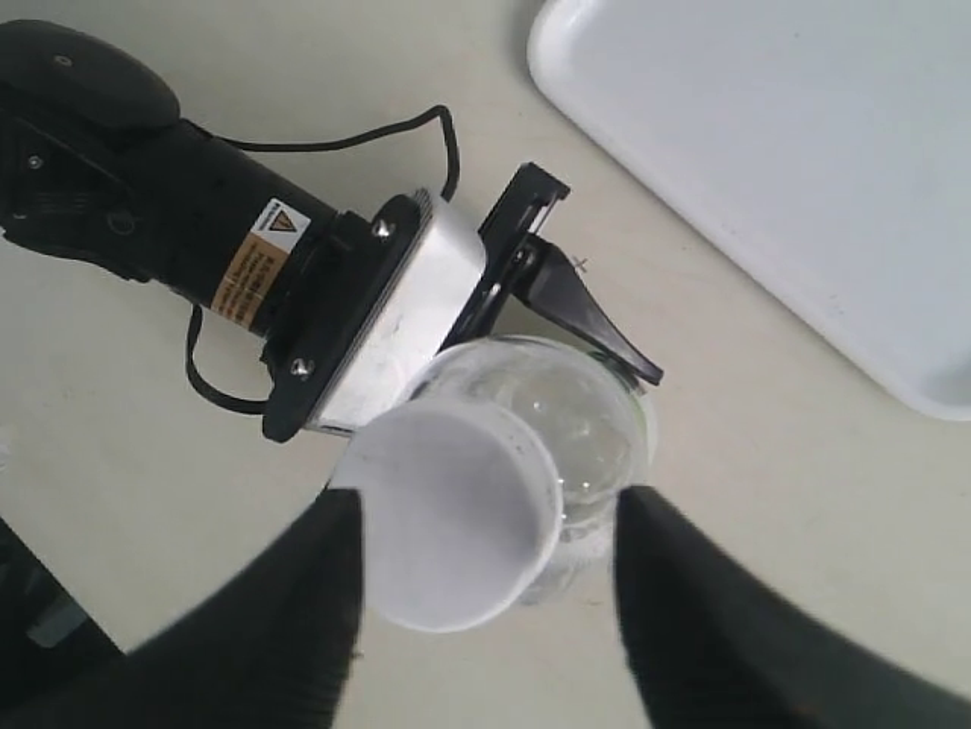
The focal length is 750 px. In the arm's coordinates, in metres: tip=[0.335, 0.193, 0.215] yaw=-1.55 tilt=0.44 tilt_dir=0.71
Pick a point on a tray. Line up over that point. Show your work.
Tray: at (791, 167)
Where the gripper would land: (497, 541)
Offset right in the image ≈ 0.069 m
Offset up in the image ≈ 0.107 m
Image right, in the arm's axes = (cos(yaw), sin(yaw)) = (cos(-1.55), sin(-1.55)) = (0.021, -1.000)
Image up, in the arm's axes = (-sin(yaw), cos(yaw)) = (1.000, 0.021)
Move = offset right × image right + offset up × image up = 0.069 × (0.021, -1.000) + 0.107 × (1.000, 0.021) = (0.108, -0.067) m
Goal = tip + move = (0.335, 0.193) + (0.108, -0.067) = (0.443, 0.126) m
Distance to move = √(0.108² + (-0.067)²) = 0.127 m
Lined up to begin with (within 0.02 m)? 0.127 ≥ 0.02, so no
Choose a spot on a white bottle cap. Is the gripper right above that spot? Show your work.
White bottle cap: at (454, 517)
Where the gripper would land: (497, 541)
Offset right in the image ≈ -0.008 m
Offset up in the image ≈ 0.003 m
Image right, in the arm's axes = (cos(yaw), sin(yaw)) = (cos(-1.55), sin(-1.55)) = (0.021, -1.000)
Image up, in the arm's axes = (-sin(yaw), cos(yaw)) = (1.000, 0.021)
Move = offset right × image right + offset up × image up = -0.008 × (0.021, -1.000) + 0.003 × (1.000, 0.021) = (0.003, 0.008) m
Goal = tip + move = (0.335, 0.193) + (0.003, 0.008) = (0.338, 0.201) m
Distance to move = √(0.003² + 0.008²) = 0.009 m
Lined up (within 0.02 m)? 0.009 < 0.02, so yes
